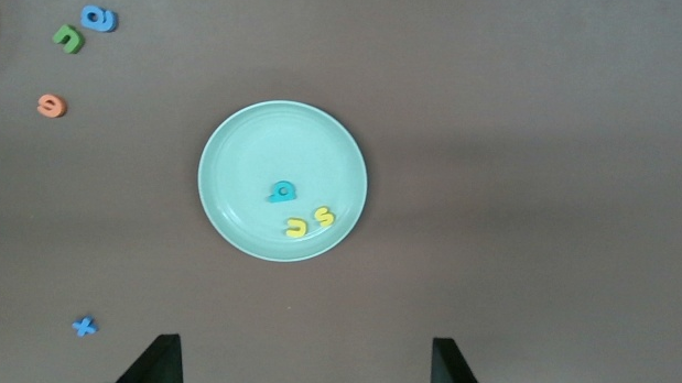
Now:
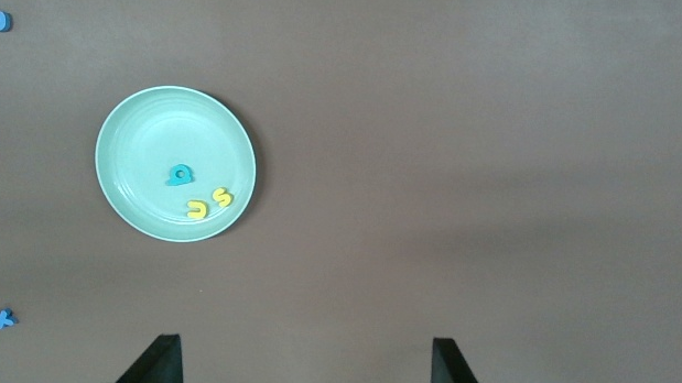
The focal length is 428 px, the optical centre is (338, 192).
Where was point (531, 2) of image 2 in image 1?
[670, 29]
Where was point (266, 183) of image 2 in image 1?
[370, 204]
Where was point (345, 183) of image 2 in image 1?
[450, 207]
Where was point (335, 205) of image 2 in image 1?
[438, 228]
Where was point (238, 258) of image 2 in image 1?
[332, 277]
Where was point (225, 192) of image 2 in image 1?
[327, 211]
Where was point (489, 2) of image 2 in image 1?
[625, 28]
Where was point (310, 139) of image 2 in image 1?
[420, 160]
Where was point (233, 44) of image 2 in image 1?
[350, 57]
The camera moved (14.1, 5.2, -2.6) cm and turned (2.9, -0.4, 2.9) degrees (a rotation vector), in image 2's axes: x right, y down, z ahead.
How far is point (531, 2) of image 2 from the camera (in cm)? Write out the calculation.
Same point in image 1: (670, 29)
Lens distortion: small
Corrected for the turn = (670, 29) rotated by (-2.9, 0.4, -2.9) degrees = (660, 36)
Shift in x = 660 - 531 = 129 px
Pixels from centre = 660 - 338 = 322 px
Depth = (focal length · move right - pixels from centre · move ahead) / shift = (428 · 14.1 - 322 · (-2.6)) / 129 = (6034.8 - (-837.2)) / 129 = 6872 / 129 = 53.3 cm
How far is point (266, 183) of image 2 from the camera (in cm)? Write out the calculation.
Same point in image 1: (370, 204)
Lens distortion: small
Corrected for the turn = (370, 204) rotated by (-2.9, 0.4, -2.9) degrees = (374, 224)
Shift in x = 374 - 266 = 108 px
Pixels from centre = 374 - 338 = 36 px
Depth = (focal length · move right - pixels from centre · move ahead) / shift = (428 · 14.1 - 36 · (-2.6)) / 108 = (6034.8 - (-93.6)) / 108 = 6128.4 / 108 = 56.7 cm
